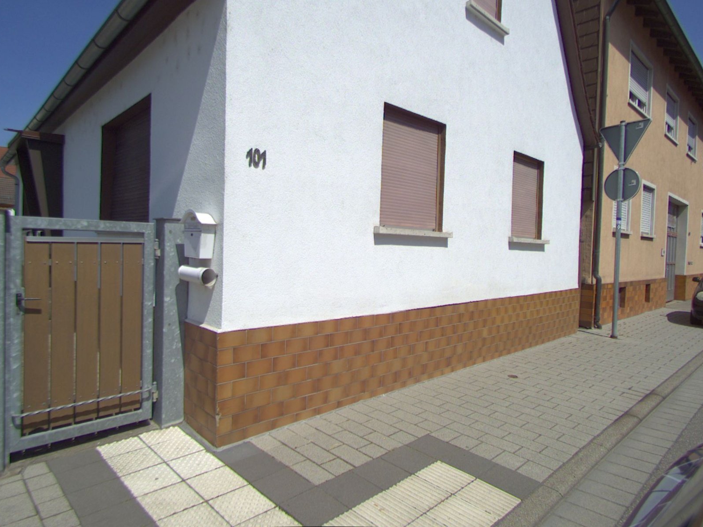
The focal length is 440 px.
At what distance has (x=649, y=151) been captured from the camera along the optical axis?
38.5 feet

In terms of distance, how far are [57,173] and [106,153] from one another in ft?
7.09

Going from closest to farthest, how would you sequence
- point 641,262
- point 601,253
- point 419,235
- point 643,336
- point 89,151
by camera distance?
1. point 419,235
2. point 89,151
3. point 643,336
4. point 601,253
5. point 641,262

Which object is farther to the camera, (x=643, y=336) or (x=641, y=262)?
(x=641, y=262)

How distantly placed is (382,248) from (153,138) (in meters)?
2.45

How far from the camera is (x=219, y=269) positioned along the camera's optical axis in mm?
3207

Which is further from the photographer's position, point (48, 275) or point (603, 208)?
point (603, 208)

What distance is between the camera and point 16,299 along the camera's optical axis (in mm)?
2741

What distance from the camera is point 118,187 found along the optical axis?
533cm

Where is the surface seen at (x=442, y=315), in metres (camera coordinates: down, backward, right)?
(0.58, -5.14, 1.05)

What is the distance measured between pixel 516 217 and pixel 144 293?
17.4 feet

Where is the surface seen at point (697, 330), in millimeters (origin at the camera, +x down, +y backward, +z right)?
(1305, -9283, 6977)

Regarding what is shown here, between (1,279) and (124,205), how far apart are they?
9.02 feet

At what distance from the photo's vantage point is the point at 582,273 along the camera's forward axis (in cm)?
897

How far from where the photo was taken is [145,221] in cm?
330

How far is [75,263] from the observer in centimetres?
298

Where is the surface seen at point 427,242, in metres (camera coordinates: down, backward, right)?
(-0.23, -4.95, 0.85)

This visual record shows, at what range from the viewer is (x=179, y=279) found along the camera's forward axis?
3457mm

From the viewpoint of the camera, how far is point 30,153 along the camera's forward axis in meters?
6.64

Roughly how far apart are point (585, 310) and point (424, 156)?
19.9ft

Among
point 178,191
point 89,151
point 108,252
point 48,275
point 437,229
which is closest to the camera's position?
point 48,275

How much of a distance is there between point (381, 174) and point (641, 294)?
32.4 ft

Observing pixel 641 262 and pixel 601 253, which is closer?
pixel 601 253
